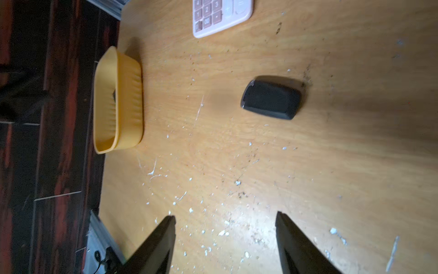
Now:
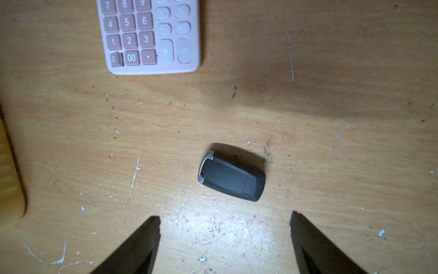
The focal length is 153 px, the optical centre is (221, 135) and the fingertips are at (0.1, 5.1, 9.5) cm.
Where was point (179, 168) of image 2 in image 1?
[228, 101]
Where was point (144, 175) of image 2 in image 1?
[205, 109]
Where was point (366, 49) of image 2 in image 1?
out of view
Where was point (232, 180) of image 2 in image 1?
[267, 100]
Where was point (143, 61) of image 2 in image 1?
[213, 21]
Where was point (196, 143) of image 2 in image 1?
[243, 78]
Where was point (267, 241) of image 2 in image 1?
[300, 170]
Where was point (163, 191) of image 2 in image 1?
[215, 121]
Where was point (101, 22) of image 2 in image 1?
[193, 4]
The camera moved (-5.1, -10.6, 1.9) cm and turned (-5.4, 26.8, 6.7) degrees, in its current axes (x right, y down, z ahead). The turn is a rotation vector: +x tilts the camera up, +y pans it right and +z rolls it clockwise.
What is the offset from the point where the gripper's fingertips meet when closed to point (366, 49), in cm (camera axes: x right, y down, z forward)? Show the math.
Match in image 1: out of view, so can't triangulate
Depth: about 15.1 cm
Right of the camera: about 14.3 cm
Down from the camera: about -8.0 cm
From the fingertips = (right, down, depth) - fingertips = (14.3, -8.0, 15.1) - (0.1, 5.1, 9.5) = (14.2, -13.1, 5.6) cm
If I closed now, would that point be between the fingertips? no
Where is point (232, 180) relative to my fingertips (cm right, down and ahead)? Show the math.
Match in image 1: (267, 100)
Lens distortion: small
Without the rotation = (267, 100) rotated by (5.4, -26.8, -6.7) degrees = (189, 84)
Disparity in y = 84 - 180 = -96 px
Pixels from centre = 84 - 135 = -51 px
Depth = (focal length * move down - pixels from centre * move ahead) / disparity = (153 * (-10.6) - (-51) * 1.9) / (-96) = (-1621.8 - (-96.9)) / (-96) = -1524.9 / (-96) = 15.9 cm
Right of the camera: about 1.2 cm
Down from the camera: about 4.3 cm
From the fingertips = (right, down, depth) - fingertips = (1.2, 4.3, 15.9) - (0.1, 5.1, 9.5) = (1.1, -0.8, 6.4) cm
If I closed now, would that point be between the fingertips? no
